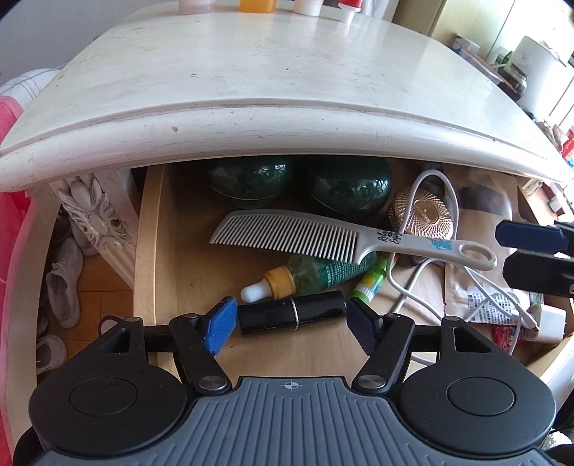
Is point x=198, y=322 at a shallower depth than point x=455, y=177? (yes/no)
Answer:
yes
Which is closer to where the photo was taken from, point x=314, y=45 or point x=504, y=369? Reply in plain English.
Answer:
That would be point x=504, y=369.
What's the camera depth reading for point x=245, y=109? Reply in plain English.
Answer:
About 9.9 cm from the camera.
distance from camera to point x=518, y=209? Reply in plain English.
Answer:
I'd estimate 24.7 cm.
